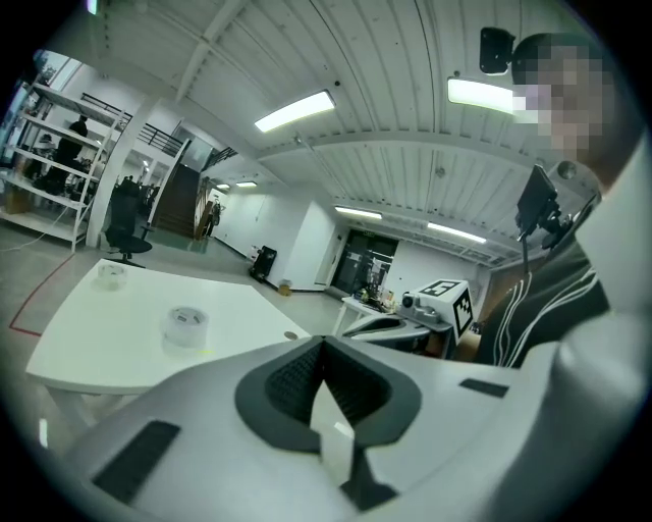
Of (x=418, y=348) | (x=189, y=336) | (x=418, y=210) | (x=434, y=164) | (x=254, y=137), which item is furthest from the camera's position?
(x=418, y=210)

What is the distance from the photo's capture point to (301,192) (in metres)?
3.431

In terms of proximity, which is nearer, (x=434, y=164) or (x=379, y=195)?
(x=434, y=164)

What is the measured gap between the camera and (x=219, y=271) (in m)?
2.943

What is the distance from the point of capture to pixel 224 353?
317 millimetres

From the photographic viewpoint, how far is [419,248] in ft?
12.709

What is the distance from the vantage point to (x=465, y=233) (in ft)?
7.542

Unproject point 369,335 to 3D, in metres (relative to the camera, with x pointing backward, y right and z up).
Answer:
(-0.152, 0.048, -0.082)

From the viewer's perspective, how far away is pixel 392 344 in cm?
14.7

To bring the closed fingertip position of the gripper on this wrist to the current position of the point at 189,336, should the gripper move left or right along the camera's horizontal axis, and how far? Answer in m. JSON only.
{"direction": "left", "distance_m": 0.342}

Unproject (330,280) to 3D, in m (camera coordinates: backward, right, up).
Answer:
(-4.796, 0.173, -0.665)

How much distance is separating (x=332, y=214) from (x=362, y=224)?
101.2 cm

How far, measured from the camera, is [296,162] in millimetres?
2715

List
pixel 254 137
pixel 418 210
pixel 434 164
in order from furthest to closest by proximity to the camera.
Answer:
pixel 418 210 → pixel 254 137 → pixel 434 164

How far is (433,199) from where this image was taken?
7.308 feet

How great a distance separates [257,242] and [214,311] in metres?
3.672

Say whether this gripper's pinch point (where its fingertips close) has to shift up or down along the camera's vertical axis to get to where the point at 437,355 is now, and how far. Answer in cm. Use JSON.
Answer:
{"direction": "down", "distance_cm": 7.2}

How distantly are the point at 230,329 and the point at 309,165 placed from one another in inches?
120.91

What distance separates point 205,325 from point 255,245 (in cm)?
387.1

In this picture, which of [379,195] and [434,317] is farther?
[379,195]

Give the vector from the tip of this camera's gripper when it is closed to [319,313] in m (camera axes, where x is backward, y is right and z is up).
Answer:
(-2.862, -0.122, -1.023)

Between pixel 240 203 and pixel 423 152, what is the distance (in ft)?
16.125

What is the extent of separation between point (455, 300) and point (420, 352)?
81mm

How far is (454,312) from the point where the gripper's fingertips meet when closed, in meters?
0.158

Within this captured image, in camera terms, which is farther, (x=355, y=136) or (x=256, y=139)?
(x=256, y=139)

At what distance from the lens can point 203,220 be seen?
355.2 cm

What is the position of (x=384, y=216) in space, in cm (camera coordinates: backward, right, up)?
(-368.0, 151.1, 109.9)
